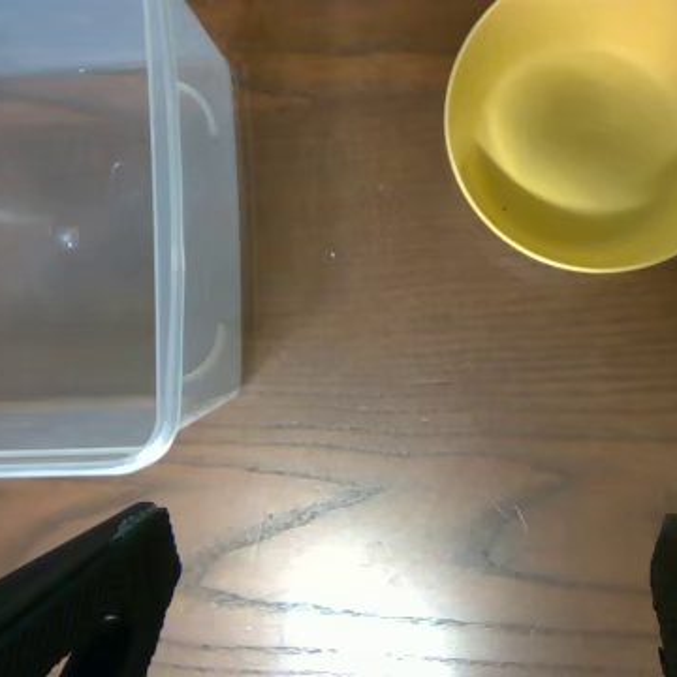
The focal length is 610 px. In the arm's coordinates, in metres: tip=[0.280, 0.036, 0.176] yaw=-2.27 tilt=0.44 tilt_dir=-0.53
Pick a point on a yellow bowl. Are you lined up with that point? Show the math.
Yellow bowl: pixel (608, 110)
Going straight down, the gripper lands at: (438, 414)
Gap right in the image ≈ 0.074 m
Gap up in the image ≈ 0.137 m
Image right, in the arm's axes = (cos(yaw), sin(yaw)) = (cos(-2.27), sin(-2.27)) = (-0.644, -0.765)
Image up, in the arm's axes = (-sin(yaw), cos(yaw)) = (0.765, -0.644)
Move = gap right × image right + gap up × image up = 0.074 × (-0.644, -0.765) + 0.137 × (0.765, -0.644) = (0.057, -0.145) m
Goal = tip + move = (0.280, 0.036) + (0.057, -0.145) = (0.337, -0.109) m
Length of the move = √(0.057² + (-0.145)²) = 0.156 m
Lined up (within 0.02 m)? 0.156 ≥ 0.02, so no
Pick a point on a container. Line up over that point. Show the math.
Container: pixel (23, 311)
Going straight down, the gripper lands at: (438, 414)
Gap right in the image ≈ -0.203 m
Gap up in the image ≈ 0.047 m
Image right, in the arm's axes = (cos(yaw), sin(yaw)) = (cos(-2.27), sin(-2.27)) = (-0.644, -0.765)
Image up, in the arm's axes = (-sin(yaw), cos(yaw)) = (0.765, -0.644)
Move = gap right × image right + gap up × image up = -0.203 × (-0.644, -0.765) + 0.047 × (0.765, -0.644) = (0.167, 0.125) m
Goal = tip + move = (0.280, 0.036) + (0.167, 0.125) = (0.447, 0.161) m
Length of the move = √(0.167² + 0.125²) = 0.209 m
Lined up already (within 0.02 m)? 0.209 ≥ 0.02, so no
